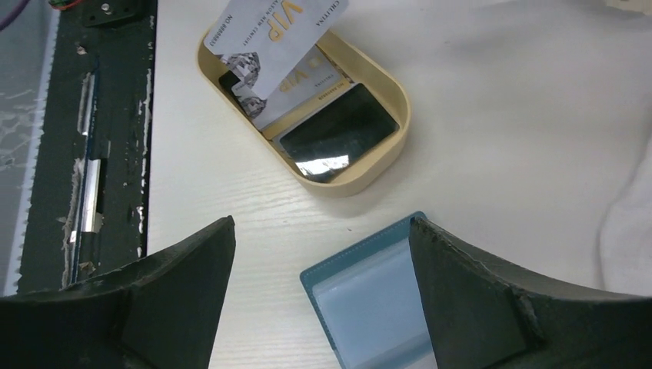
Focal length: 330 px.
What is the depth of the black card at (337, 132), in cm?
28.7
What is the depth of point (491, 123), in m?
0.263
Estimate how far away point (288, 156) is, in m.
0.273
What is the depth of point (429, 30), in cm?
29.8
